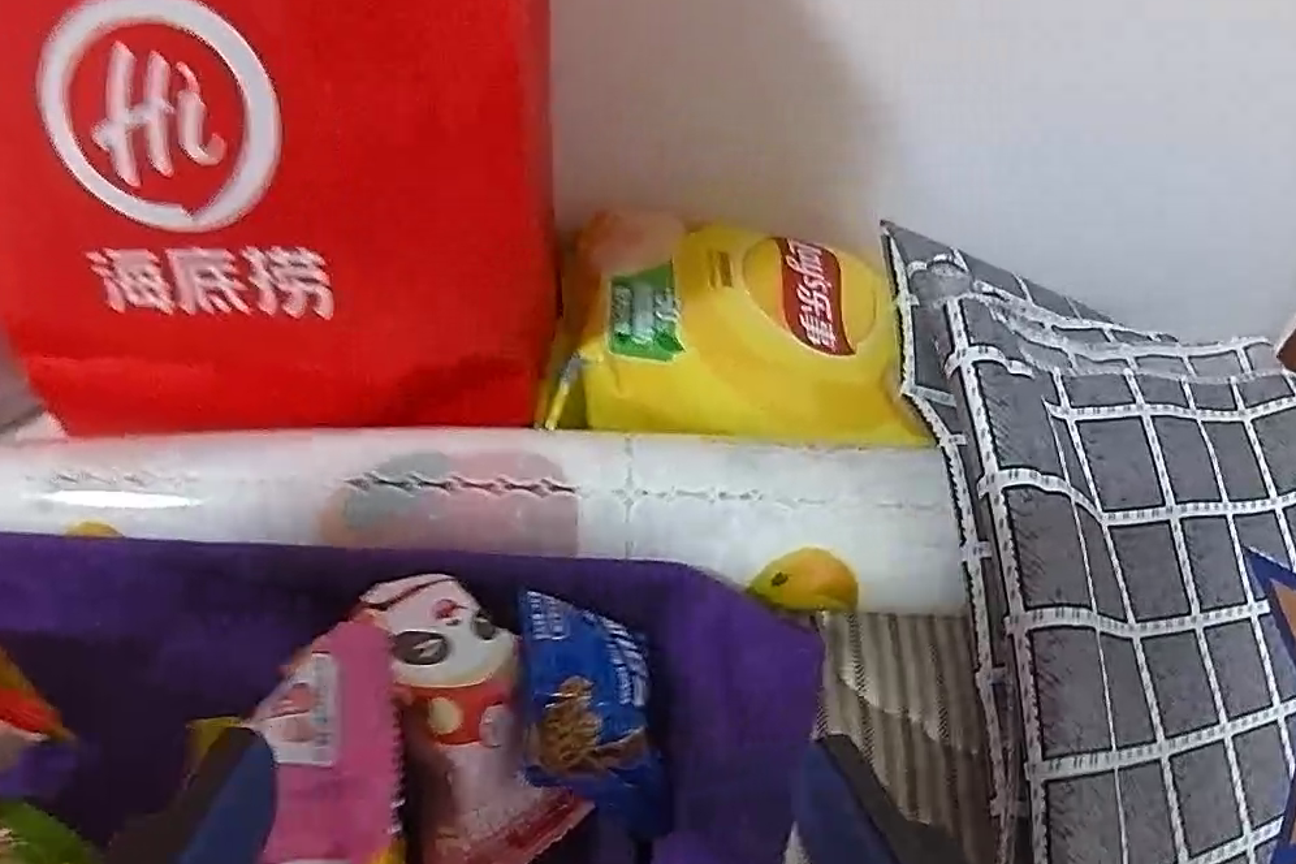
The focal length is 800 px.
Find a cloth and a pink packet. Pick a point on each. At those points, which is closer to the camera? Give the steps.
Cloth: at (141, 640), depth: about 25.5 cm
Pink packet: at (452, 664), depth: about 20.1 cm
Compare the depths: 20.1 < 25.5
Closer to the camera: pink packet
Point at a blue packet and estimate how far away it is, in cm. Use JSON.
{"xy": [582, 664], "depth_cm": 21.3}
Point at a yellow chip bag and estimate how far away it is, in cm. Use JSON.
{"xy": [698, 328], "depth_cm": 28.9}
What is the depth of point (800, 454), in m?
0.26
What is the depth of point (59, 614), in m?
0.26
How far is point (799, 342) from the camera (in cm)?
29.2
